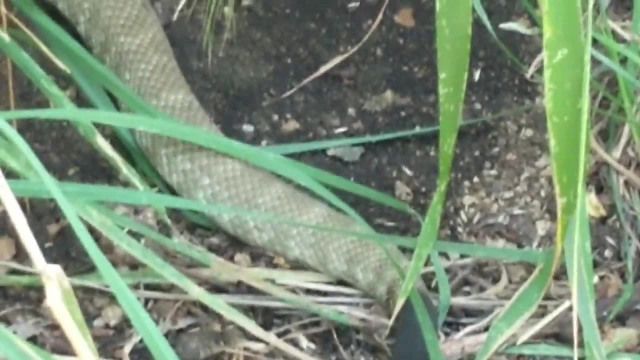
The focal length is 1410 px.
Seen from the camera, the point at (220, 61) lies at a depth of 0.828 m.
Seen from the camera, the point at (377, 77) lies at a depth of 0.827 m.
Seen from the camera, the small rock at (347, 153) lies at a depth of 0.798 m.
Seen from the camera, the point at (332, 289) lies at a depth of 0.745 m.
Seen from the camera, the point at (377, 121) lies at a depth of 0.812 m.
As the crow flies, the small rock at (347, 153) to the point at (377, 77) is 0.057 m.
